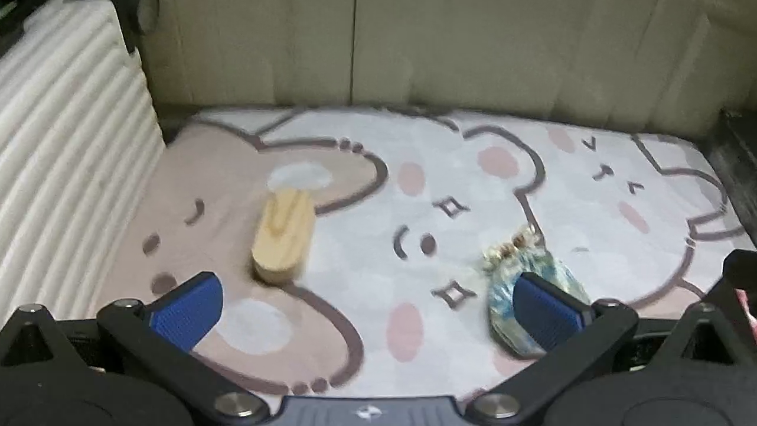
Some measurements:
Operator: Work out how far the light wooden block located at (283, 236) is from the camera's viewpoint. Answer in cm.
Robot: approximately 36.5 cm
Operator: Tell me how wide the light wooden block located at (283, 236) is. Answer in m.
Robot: approximately 0.049 m
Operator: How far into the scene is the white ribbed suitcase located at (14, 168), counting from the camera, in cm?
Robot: approximately 22.9 cm
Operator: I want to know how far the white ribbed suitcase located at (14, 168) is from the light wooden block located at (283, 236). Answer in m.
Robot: approximately 0.224 m
